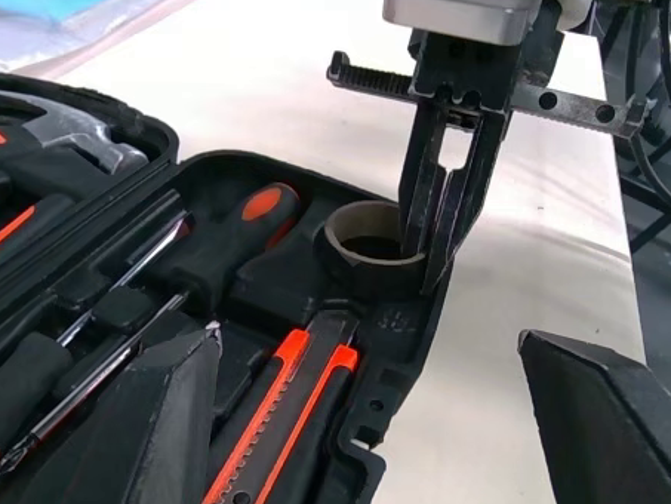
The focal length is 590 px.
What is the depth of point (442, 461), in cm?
20.6
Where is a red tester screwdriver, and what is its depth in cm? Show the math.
Position in the image: (254, 503)
Edge pixels: (222, 467), (304, 496)
Size in pixels = sqrt((304 - 222)**2 + (496 - 467)**2) = 87 px
Real size ~ 2.6 cm
Depth = focal length * real size / size in pixels = 590 * 2.6 / 87 = 17.6 cm
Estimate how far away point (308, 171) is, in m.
0.283
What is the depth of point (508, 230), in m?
0.320
